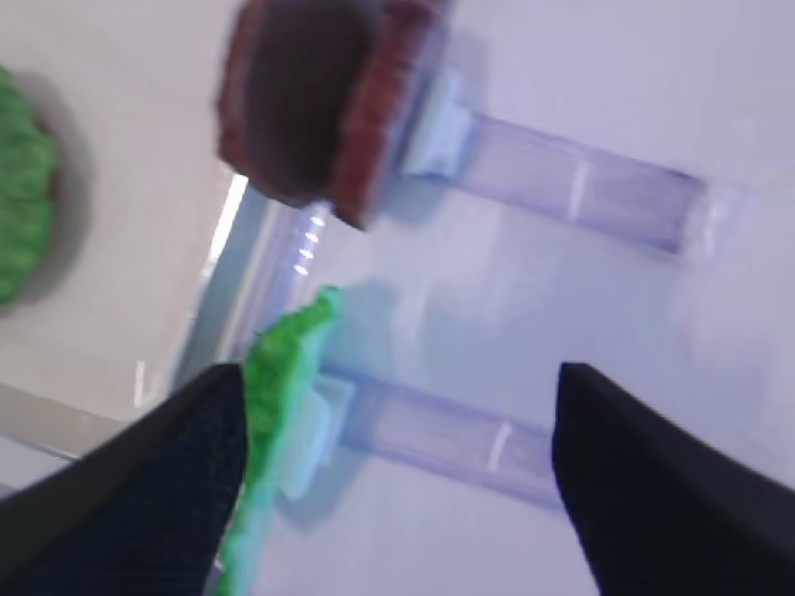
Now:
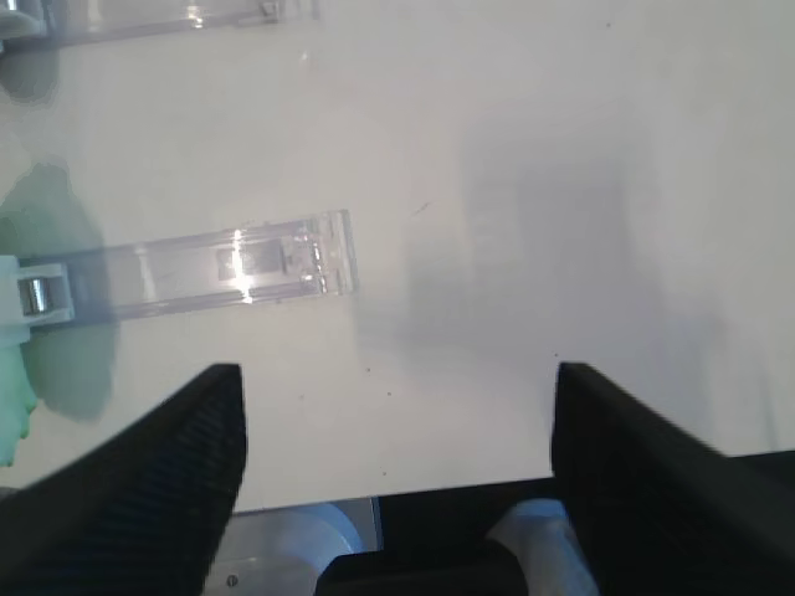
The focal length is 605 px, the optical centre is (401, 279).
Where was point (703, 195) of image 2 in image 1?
out of view
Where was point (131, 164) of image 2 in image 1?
[461, 323]
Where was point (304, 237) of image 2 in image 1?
hidden
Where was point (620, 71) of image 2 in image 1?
out of view
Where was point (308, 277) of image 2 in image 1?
hidden
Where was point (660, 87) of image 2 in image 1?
out of view
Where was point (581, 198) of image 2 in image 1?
out of view
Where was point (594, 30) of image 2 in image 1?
out of view
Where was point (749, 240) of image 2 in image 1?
out of view
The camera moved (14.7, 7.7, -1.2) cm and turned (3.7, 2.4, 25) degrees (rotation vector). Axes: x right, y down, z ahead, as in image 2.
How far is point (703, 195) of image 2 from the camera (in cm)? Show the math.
Same point in image 1: out of view, so can't triangulate
Estimated depth ≈ 28.0 cm
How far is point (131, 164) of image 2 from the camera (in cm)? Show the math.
Same point in image 1: (461, 323)
Lens distortion: small
Corrected for the turn = (461, 323) rotated by (-3.7, -2.4, -25) degrees = (458, 337)
Disparity in x = 458 - 131 = 327 px
Pixels from centre = 458 - 401 = 57 px
Depth = (focal length * move right - pixels from centre * move ahead) / disparity = (605 * 14.7 - 57 * (-1.2)) / 327 = (8893.5 - (-68.4)) / 327 = 8961.9 / 327 = 27.4 cm
